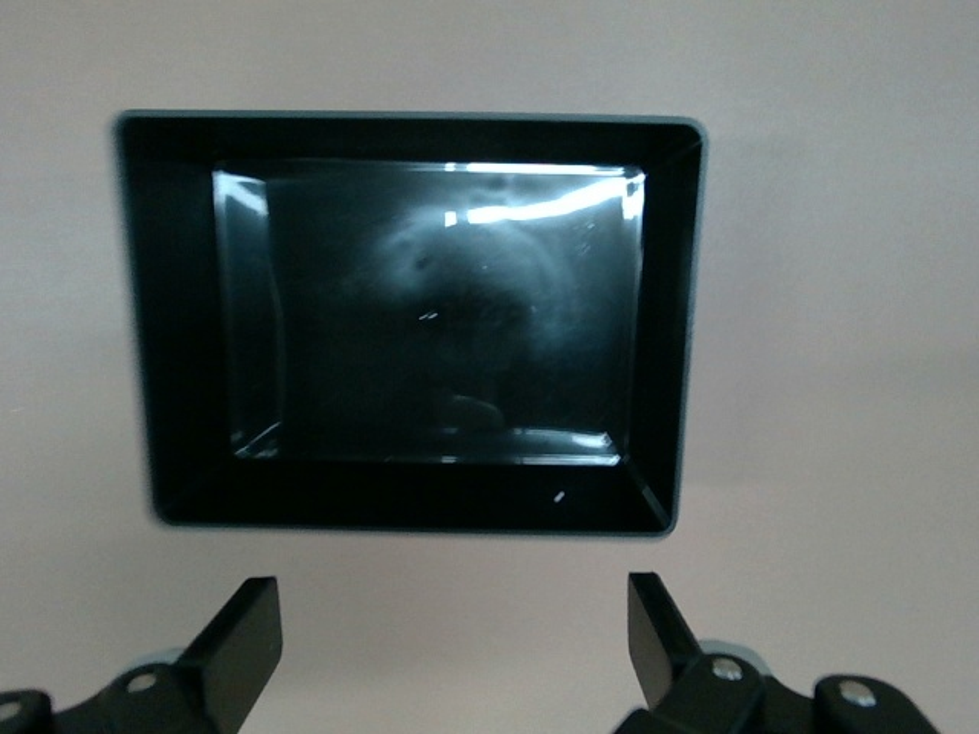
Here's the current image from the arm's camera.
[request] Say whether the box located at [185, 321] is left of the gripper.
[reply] Yep
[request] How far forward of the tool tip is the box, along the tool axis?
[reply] About 24.3cm
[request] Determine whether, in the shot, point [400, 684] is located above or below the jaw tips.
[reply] Below
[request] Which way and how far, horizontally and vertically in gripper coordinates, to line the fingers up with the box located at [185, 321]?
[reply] Left by 19.4cm, up by 6.4cm
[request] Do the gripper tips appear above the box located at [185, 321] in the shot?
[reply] Nope
